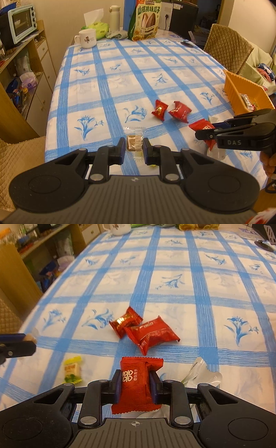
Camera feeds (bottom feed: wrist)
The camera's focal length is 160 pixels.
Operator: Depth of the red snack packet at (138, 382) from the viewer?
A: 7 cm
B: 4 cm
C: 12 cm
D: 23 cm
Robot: C
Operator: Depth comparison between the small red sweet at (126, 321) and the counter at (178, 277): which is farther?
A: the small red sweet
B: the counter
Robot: B
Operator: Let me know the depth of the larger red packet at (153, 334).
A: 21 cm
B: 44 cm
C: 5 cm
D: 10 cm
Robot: A
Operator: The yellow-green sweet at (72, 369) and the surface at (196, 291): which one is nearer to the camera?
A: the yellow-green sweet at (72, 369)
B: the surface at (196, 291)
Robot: A
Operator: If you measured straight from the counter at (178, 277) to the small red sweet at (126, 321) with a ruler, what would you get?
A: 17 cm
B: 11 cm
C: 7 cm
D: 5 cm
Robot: A
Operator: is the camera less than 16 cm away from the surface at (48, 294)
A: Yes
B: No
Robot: B
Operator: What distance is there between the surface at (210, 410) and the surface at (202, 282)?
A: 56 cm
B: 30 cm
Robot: B
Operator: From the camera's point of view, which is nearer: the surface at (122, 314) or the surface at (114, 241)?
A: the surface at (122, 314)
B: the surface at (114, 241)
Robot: A
